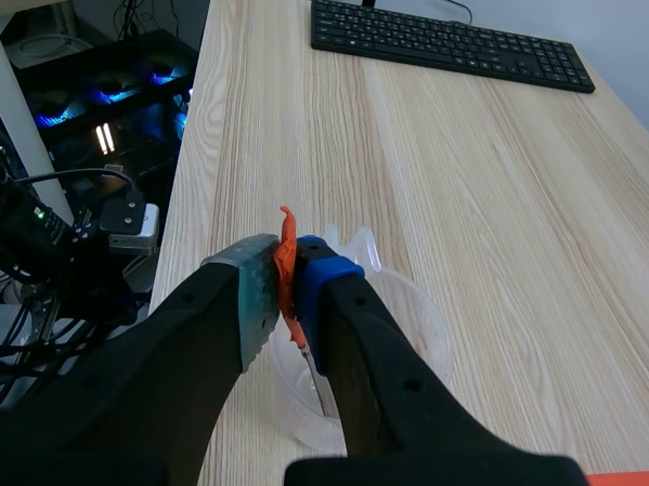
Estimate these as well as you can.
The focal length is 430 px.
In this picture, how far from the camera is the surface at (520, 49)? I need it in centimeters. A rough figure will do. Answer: 61cm
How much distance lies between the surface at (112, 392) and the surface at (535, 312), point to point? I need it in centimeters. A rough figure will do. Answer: 35cm
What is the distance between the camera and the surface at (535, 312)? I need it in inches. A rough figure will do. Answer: 14in
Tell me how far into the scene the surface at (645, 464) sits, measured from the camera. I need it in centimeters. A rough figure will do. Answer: 28cm
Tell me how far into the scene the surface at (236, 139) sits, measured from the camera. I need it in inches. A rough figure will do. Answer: 16in
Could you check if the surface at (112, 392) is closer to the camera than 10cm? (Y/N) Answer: Y
